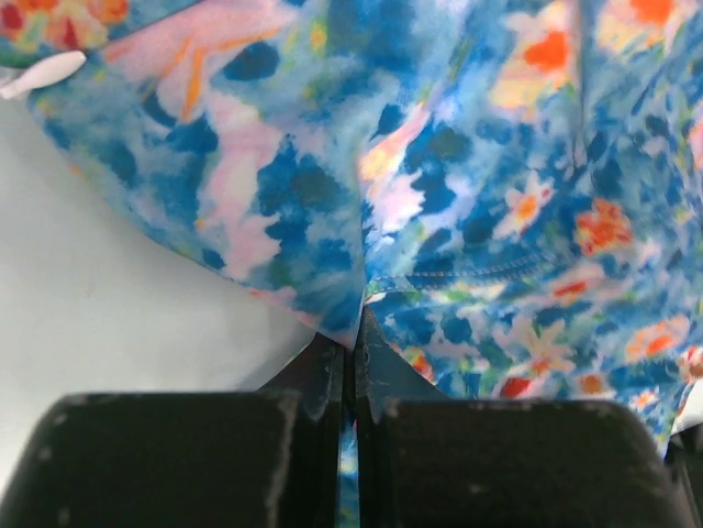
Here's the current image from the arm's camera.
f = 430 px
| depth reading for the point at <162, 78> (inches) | 4 |
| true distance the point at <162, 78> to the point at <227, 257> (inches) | 2 |
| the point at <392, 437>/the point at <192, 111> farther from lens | point at <192, 111> |
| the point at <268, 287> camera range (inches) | 5 |
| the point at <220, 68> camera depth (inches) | 4 |
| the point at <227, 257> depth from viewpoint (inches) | 4 |
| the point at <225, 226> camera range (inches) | 4 |
